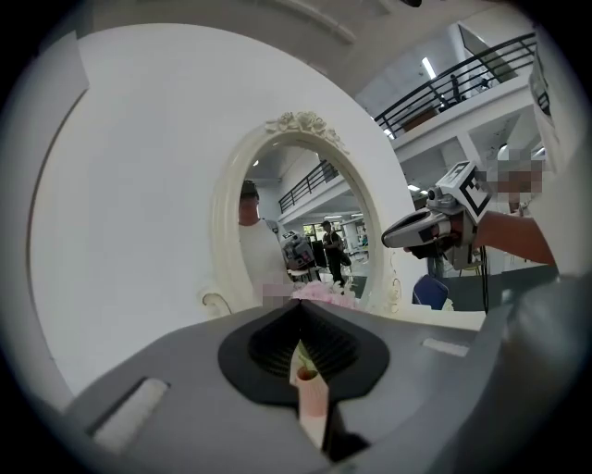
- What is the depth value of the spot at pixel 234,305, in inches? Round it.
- 8 in.
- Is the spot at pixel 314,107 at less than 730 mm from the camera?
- Yes.
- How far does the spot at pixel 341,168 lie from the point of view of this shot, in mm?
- 465 mm.
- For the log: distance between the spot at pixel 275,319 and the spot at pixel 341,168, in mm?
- 513 mm.
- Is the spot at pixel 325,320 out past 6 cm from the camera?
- Yes.
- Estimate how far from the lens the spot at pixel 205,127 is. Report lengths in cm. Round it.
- 22 cm.
